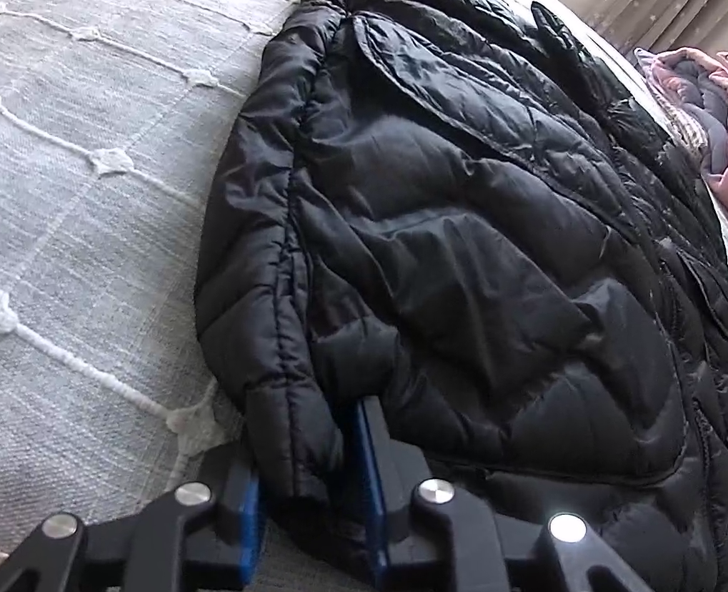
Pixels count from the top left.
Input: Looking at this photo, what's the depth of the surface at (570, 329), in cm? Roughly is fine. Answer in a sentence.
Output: I'd estimate 15 cm.
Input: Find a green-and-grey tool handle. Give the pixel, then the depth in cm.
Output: I don't see the green-and-grey tool handle anywhere in the frame.
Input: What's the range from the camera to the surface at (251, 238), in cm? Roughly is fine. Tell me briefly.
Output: Depth: 12 cm.
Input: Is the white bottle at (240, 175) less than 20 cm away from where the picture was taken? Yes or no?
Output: The camera can't see the white bottle from here.
